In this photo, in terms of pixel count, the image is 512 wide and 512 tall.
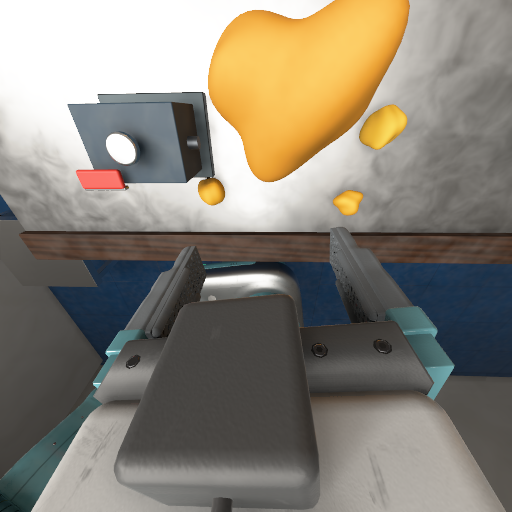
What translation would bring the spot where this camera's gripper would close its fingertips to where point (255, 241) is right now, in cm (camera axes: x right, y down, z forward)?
(-0.7, -3.4, 37.7)

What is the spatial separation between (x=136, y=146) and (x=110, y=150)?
3.7 centimetres

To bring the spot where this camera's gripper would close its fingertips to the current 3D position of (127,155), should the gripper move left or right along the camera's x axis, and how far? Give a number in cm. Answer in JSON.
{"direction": "left", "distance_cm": 18.9}

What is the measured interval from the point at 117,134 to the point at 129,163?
0.037 metres

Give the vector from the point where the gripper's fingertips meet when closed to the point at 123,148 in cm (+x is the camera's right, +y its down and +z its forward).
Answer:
(-19.2, -14.9, 14.2)

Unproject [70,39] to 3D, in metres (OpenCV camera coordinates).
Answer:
(-0.308, -0.359, 0.355)

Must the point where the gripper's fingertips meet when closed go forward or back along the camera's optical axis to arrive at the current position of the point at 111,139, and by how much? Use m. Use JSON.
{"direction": "forward", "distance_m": 0.136}

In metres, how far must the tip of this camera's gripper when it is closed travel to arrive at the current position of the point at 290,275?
0.480

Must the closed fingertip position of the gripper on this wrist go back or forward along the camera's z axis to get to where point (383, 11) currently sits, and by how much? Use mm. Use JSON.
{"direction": "forward", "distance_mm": 49}

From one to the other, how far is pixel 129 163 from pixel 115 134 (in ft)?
0.123

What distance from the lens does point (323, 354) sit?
0.062 m

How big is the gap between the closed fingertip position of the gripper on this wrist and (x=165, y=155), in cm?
27.3

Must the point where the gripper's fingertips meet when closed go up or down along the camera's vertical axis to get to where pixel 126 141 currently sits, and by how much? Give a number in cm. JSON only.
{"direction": "up", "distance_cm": 15.6}

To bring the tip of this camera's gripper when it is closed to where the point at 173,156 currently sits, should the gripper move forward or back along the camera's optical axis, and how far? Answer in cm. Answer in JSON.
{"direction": "forward", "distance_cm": 17.3}

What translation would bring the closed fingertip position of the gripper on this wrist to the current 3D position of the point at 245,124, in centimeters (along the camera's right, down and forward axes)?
(-2.2, -20.8, 18.3)

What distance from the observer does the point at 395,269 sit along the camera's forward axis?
152.1cm

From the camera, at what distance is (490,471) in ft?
5.444

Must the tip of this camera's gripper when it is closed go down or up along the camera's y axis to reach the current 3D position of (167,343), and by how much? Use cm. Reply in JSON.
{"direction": "down", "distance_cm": 2.2}

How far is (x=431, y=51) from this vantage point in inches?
13.65

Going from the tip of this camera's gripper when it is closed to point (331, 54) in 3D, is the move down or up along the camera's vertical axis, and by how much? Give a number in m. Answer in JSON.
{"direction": "up", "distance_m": 0.213}
